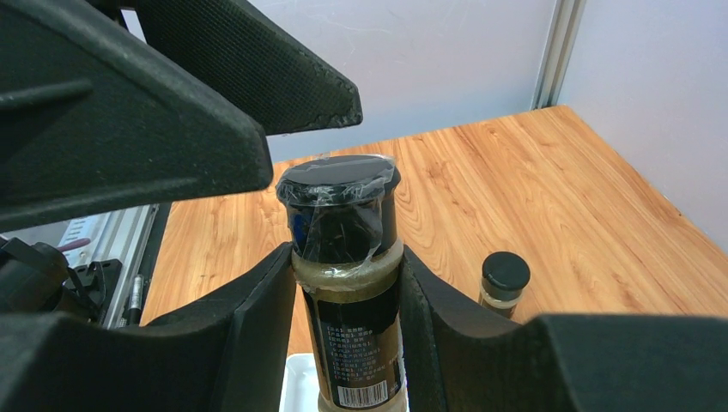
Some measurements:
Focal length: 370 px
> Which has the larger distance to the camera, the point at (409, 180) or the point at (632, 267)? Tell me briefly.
The point at (409, 180), by depth.
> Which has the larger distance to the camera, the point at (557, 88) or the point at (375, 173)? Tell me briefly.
The point at (557, 88), by depth.
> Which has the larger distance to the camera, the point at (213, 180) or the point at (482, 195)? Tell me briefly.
The point at (482, 195), by depth.
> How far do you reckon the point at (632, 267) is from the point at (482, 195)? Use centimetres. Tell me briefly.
The distance is about 19.7 centimeters.
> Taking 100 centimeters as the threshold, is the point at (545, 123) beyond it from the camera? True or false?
False.
